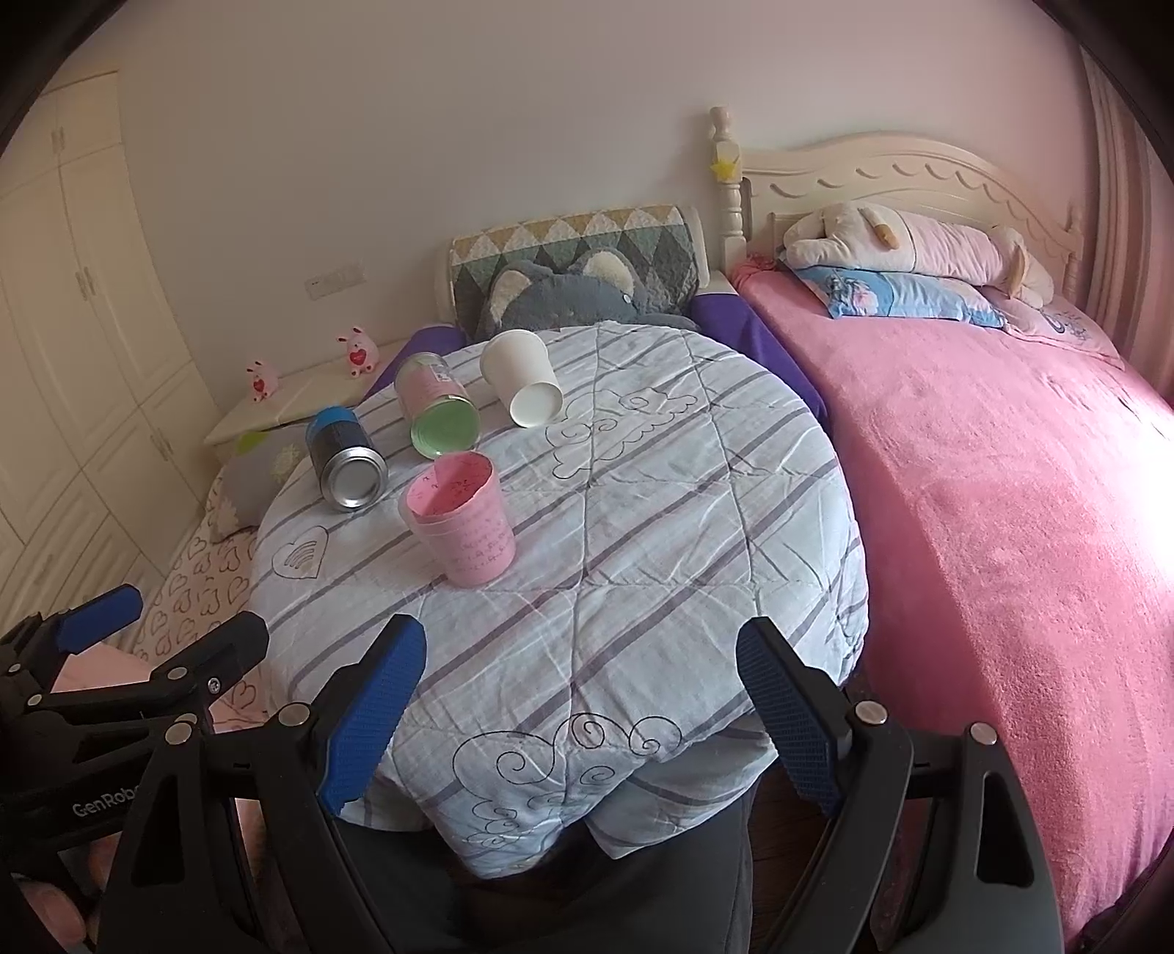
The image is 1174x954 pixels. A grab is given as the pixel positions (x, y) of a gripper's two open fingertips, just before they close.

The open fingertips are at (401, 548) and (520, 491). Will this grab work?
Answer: Yes

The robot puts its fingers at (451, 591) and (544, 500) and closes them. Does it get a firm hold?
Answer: No

